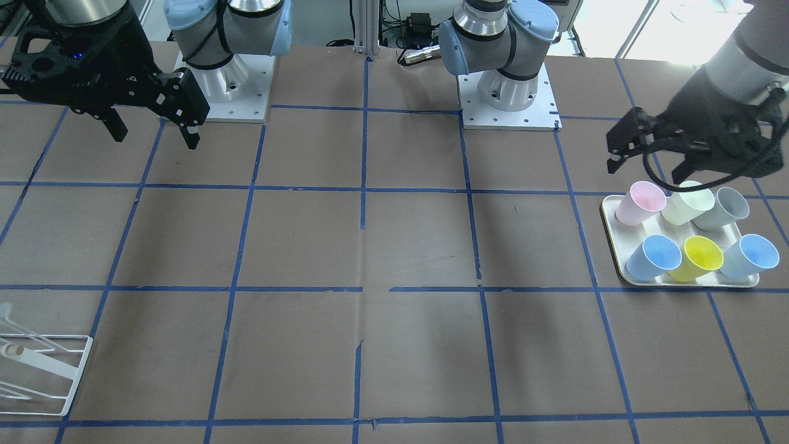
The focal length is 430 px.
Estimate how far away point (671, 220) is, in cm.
94.8
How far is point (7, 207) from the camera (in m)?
0.903
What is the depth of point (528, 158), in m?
1.037
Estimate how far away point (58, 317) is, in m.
0.796
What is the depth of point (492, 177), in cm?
100.2
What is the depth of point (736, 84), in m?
0.408
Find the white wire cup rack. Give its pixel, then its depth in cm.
(53, 366), 69.1 cm
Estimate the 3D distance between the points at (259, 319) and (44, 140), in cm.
69.3
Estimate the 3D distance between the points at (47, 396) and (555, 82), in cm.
130.5
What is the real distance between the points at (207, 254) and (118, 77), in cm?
50.7
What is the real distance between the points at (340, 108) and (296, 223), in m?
0.344
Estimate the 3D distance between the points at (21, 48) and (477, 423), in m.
0.770
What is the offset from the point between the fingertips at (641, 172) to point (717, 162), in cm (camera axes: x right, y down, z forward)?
6.3, -0.6, -5.4
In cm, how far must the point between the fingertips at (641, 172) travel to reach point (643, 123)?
11.8
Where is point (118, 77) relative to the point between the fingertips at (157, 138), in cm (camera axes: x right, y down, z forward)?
2.5, -3.7, -11.3
